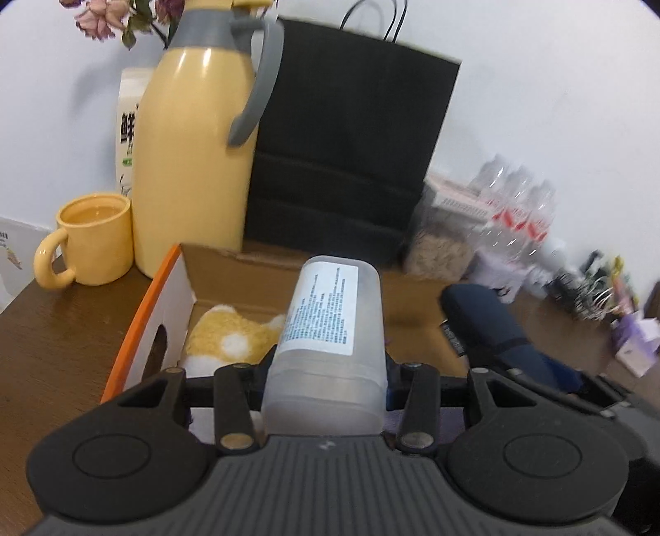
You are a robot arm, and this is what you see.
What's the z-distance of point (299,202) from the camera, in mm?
422 mm
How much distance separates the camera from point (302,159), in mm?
395 mm
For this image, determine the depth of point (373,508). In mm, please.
41 mm
